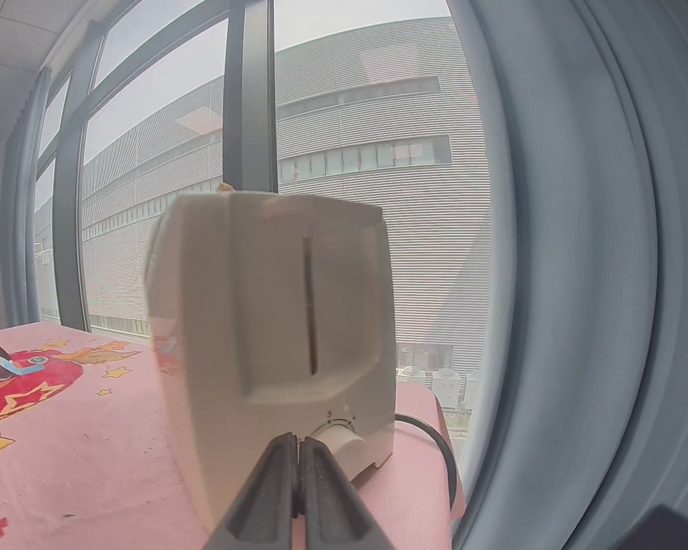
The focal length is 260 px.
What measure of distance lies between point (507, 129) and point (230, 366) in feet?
1.466

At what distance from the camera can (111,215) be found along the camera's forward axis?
0.925 metres

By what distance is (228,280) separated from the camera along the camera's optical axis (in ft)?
0.275

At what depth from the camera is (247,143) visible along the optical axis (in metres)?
0.602

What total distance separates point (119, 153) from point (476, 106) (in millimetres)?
1371

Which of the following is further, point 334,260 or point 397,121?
point 397,121

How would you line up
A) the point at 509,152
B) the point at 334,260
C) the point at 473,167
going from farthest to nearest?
the point at 473,167
the point at 509,152
the point at 334,260

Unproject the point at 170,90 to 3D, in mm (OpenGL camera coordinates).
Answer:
(-637, 750, -773)

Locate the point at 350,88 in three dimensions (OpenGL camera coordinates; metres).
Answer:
(0.029, 0.452, -0.571)

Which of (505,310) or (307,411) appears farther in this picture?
(505,310)

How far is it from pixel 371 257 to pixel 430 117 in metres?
0.550

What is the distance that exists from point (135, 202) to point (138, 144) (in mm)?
252

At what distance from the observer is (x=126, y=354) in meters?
0.326

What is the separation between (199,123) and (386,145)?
2.021 ft

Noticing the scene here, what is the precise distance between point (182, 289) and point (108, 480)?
159mm

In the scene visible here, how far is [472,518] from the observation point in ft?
1.189

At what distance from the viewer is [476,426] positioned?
383 mm

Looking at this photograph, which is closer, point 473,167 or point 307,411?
point 307,411

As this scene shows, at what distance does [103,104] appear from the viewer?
3.308 feet

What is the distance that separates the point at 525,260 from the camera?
13.50 inches

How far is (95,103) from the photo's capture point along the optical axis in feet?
3.273

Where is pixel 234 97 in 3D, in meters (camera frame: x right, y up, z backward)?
(-0.269, 0.482, -0.589)

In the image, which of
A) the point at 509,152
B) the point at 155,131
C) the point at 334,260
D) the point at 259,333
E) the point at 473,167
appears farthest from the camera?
the point at 155,131
